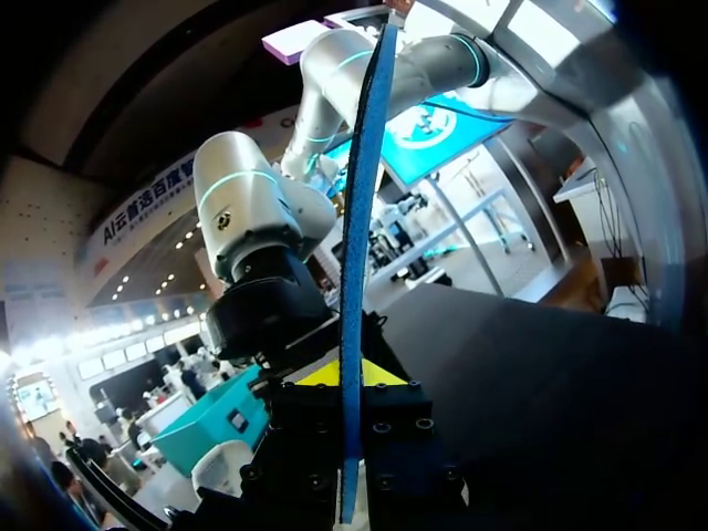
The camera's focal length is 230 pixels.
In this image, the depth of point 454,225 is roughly 1984 mm.
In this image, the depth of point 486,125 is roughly 1200 mm.
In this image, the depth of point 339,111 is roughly 296 mm.
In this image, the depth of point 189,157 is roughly 4257 mm.
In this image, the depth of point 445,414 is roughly 237 mm.
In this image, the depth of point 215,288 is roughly 5993 mm.
